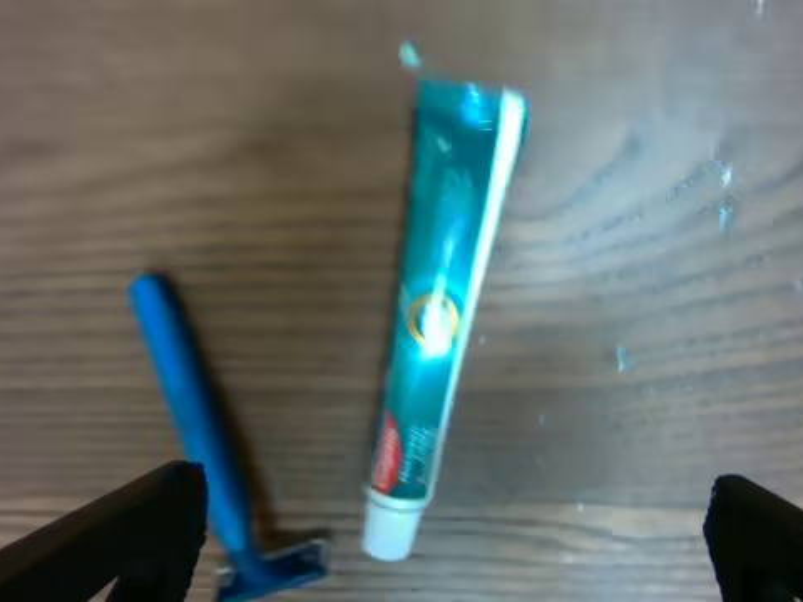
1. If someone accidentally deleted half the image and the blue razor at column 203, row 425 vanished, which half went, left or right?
left
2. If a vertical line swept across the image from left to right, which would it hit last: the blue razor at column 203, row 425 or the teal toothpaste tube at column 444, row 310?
the teal toothpaste tube
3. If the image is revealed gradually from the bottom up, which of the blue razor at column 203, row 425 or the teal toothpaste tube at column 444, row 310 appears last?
the teal toothpaste tube
